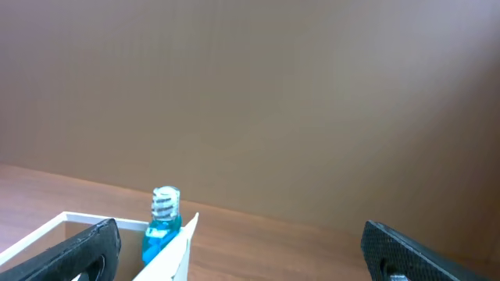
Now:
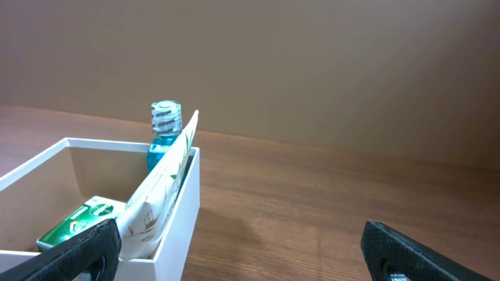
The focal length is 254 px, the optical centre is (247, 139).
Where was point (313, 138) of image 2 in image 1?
[301, 217]
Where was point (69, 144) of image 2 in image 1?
[66, 218]
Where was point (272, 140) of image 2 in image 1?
[261, 217]
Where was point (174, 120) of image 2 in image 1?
[172, 206]
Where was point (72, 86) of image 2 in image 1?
[74, 151]
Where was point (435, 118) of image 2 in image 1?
[415, 204]
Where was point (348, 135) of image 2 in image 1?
[335, 215]
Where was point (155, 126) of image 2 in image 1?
[154, 211]
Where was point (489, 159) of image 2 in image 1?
[471, 247]
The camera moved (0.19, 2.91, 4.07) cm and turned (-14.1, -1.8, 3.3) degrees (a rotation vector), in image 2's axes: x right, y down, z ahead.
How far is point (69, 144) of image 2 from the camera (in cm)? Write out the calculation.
In image 1: (66, 218)
Lens distortion: small
Without the rotation = (66, 218) rotated by (14.1, 1.8, -3.3) degrees = (89, 161)
Parallax in x = 89 − 69 = 20 px
Pixels from centre = 89 − 247 = -158 px
Depth = (focal length × move right − pixels from centre × move ahead) ÷ parallax = (254 × 0.19 − (-158) × 4.07) ÷ 20 = (48.26 − (-643.06)) ÷ 20 = 691.32 ÷ 20 = 34.6 cm
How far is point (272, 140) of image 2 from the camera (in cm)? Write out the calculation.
In image 1: (261, 217)
Lens distortion: small
Without the rotation = (261, 217) rotated by (14.1, 1.8, -3.3) degrees = (271, 151)
Parallax in y = 151 − 140 = 11 px
Pixels from centre = 151 − 139 = 12 px
Depth = (focal length × move down − pixels from centre × move ahead) ÷ parallax = (254 × 2.91 − 12 × 4.07) ÷ 11 = (739.14 − 48.84) ÷ 11 = 690.3 ÷ 11 = 62.8 cm
